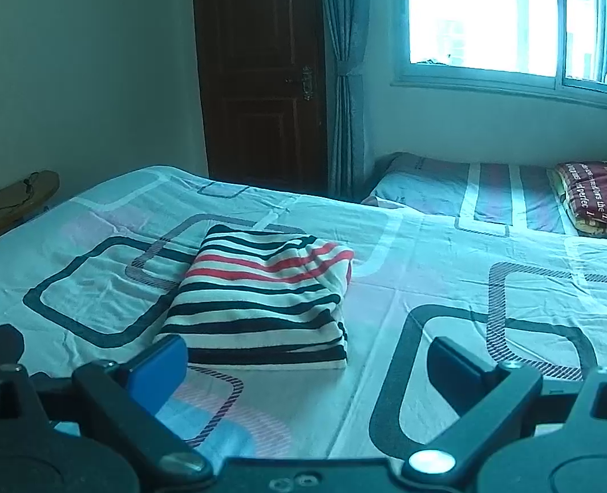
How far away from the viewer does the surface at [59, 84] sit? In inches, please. Approximately 67.0 in.
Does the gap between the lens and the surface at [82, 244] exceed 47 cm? yes
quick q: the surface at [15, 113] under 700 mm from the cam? no
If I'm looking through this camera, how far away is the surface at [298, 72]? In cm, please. I'd say 221.6 cm.
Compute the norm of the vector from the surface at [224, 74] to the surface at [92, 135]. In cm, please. About 88.8 cm apart.
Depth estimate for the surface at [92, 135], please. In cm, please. Around 195.7 cm.
